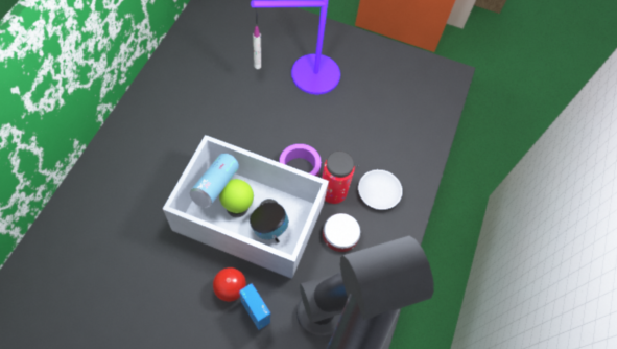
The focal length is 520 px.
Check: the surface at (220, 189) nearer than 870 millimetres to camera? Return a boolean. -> false
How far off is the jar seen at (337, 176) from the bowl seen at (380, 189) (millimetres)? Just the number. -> 188
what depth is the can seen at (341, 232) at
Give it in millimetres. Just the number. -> 1185
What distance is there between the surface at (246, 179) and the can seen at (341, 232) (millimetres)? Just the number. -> 270
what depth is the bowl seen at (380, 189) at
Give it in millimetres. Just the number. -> 1279
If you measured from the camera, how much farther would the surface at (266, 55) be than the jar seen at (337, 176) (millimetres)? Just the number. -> 327
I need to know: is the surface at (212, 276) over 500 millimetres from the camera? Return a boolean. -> true
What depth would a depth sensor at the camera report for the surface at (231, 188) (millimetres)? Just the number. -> 1149
